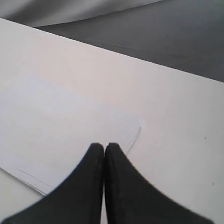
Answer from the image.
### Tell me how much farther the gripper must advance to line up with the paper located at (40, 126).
about 34.5 cm

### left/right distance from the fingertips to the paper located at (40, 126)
11.5 cm to the left

